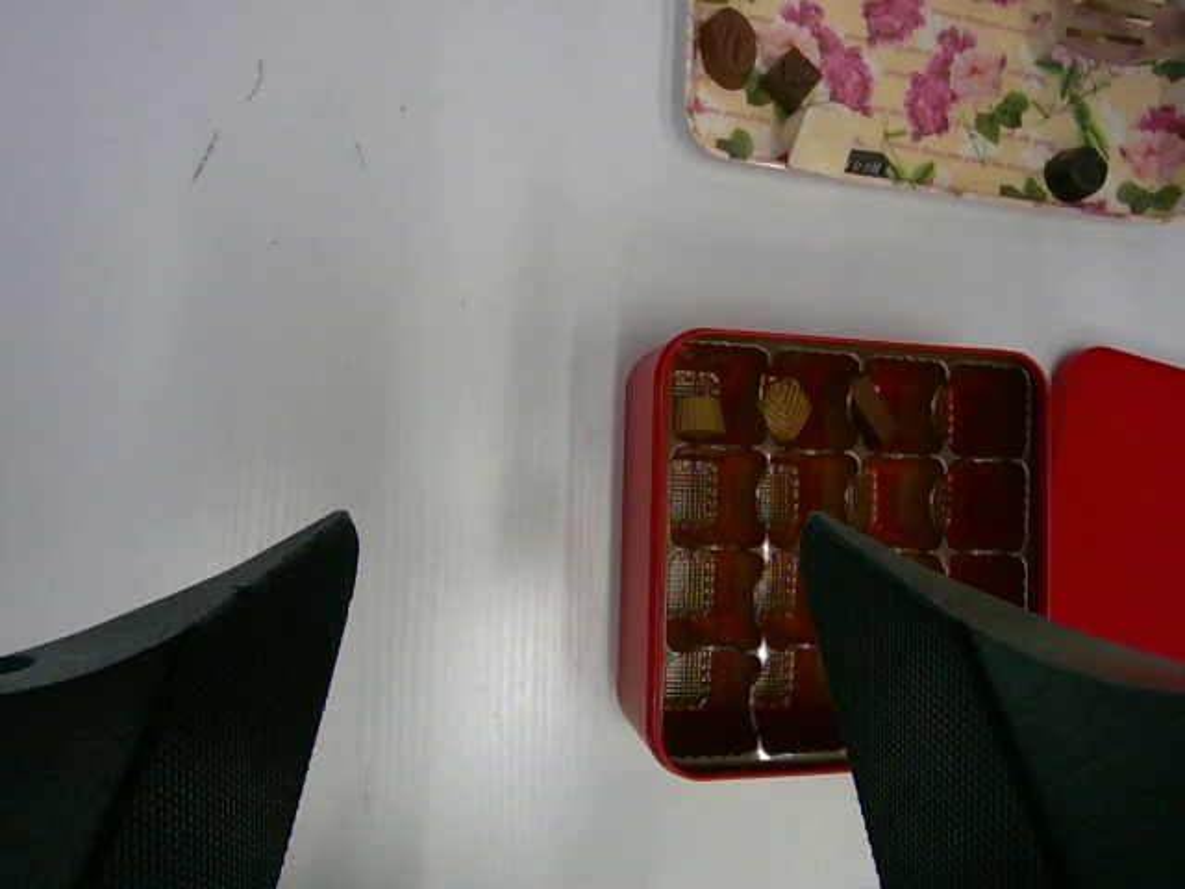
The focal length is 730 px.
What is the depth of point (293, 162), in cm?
31.6
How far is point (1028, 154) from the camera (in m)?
0.387
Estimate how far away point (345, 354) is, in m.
0.319
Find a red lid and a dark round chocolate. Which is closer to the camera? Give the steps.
Red lid: pixel (1117, 528), depth ~ 38.9 cm
Dark round chocolate: pixel (726, 36), depth ~ 34.7 cm
Depths: 34.7 < 38.9
Answer: dark round chocolate
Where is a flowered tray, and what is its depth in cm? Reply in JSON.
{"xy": [952, 97], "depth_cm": 37.9}
